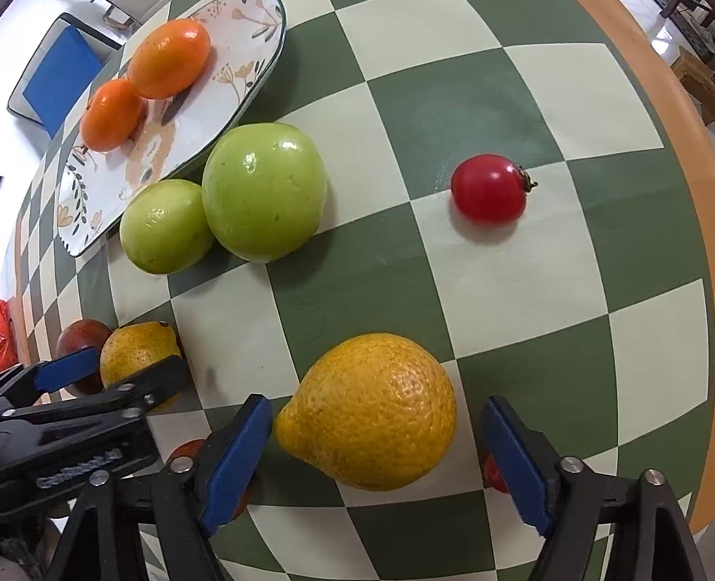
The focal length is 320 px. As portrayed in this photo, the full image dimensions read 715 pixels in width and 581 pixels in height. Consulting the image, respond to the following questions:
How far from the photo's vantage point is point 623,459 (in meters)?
0.110

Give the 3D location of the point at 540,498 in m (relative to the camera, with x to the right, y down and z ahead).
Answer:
(0.046, 0.052, 0.058)

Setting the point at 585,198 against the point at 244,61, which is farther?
the point at 244,61

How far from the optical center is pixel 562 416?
0.122 m

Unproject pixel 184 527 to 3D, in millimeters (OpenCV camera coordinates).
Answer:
(-39, 51, 48)

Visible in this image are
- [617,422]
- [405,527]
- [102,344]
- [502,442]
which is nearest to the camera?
[502,442]

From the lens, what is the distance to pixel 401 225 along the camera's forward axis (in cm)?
14.2

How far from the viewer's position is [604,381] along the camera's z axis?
0.379ft

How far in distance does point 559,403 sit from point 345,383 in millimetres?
106

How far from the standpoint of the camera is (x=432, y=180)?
0.138 m

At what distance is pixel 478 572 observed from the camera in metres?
0.132

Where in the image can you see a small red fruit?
[493, 471]

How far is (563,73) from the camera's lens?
0.115m

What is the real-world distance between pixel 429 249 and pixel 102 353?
19.2 centimetres

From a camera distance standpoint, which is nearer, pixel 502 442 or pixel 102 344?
pixel 502 442

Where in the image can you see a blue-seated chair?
(62,79)

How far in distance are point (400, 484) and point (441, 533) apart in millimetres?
92

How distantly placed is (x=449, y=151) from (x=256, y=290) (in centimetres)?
12.0

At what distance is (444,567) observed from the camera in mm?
138
